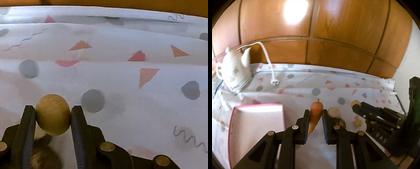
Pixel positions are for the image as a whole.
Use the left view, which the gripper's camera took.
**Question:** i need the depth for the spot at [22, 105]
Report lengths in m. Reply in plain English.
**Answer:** The distance from the camera to the spot at [22, 105] is 0.217 m.

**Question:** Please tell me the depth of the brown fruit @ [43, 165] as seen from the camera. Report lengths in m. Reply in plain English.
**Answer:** From the lens, the brown fruit @ [43, 165] is about 0.157 m away.

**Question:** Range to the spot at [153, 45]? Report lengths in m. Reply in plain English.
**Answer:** The camera sees the spot at [153, 45] at a depth of 0.291 m.

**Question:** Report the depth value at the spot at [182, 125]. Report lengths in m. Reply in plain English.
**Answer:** The camera sees the spot at [182, 125] at a depth of 0.212 m.

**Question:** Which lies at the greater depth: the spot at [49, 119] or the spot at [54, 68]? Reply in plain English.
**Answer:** Depth comparison of the spot at [49, 119] and the spot at [54, 68]: the farther is the spot at [54, 68].

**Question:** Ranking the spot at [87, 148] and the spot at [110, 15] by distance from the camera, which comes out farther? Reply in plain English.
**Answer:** From the camera's viewpoint, the farther of the spot at [87, 148] and the spot at [110, 15] is the spot at [110, 15].

